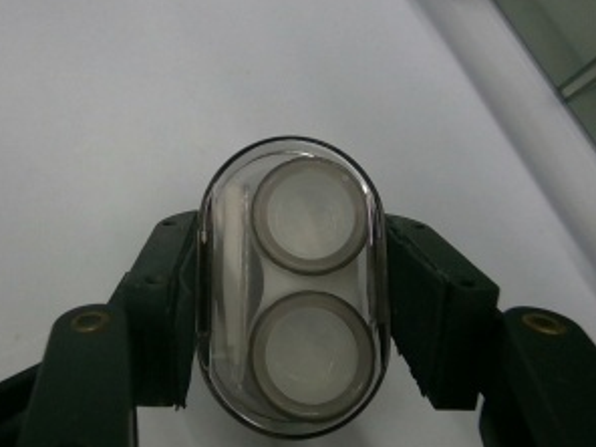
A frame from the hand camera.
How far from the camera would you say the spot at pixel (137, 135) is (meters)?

0.129 meters

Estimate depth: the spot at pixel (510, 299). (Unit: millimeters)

127 millimeters

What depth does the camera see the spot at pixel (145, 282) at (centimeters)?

6.7 centimeters

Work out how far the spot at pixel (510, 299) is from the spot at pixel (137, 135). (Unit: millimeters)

117 millimeters

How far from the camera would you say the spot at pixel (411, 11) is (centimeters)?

14.5 centimeters

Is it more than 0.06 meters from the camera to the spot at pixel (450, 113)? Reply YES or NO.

YES

